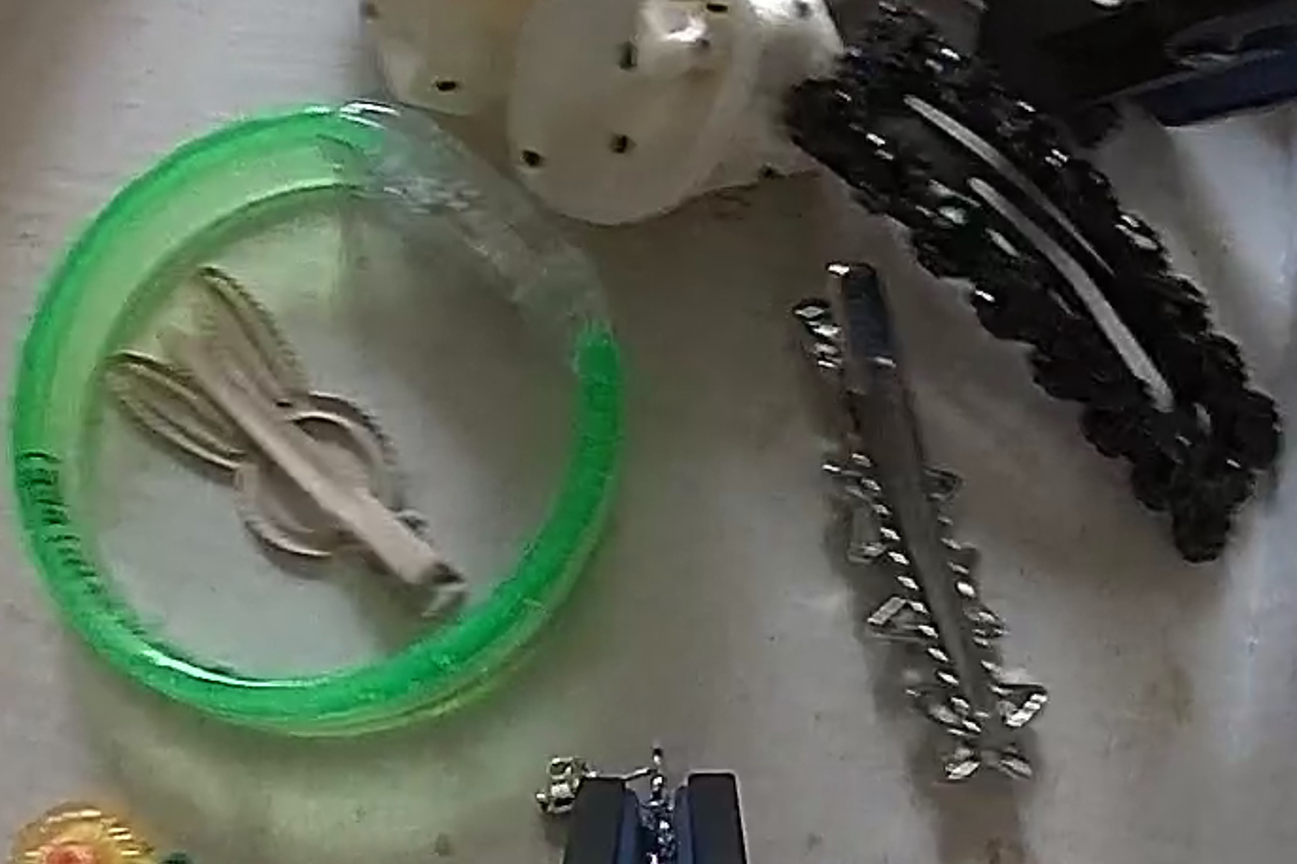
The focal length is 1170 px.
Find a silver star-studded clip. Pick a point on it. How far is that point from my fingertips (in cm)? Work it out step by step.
Where the fingertips would meet: at (661, 814), depth ≈ 13.1 cm
Silver star-studded clip: at (929, 605), depth ≈ 13.5 cm
Forward = object depth - fingertip depth = 13.5 - 13.1 = 0.4 cm
Right of the fingertips ≈ 3.2 cm
Down from the fingertips ≈ -2.4 cm
Distance = √(forward² + right² + down²) = √(0.4² + 3.2² + (-2.4)²) = 4.0 cm
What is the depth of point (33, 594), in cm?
13.5
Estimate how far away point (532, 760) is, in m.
0.133
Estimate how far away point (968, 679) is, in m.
0.134
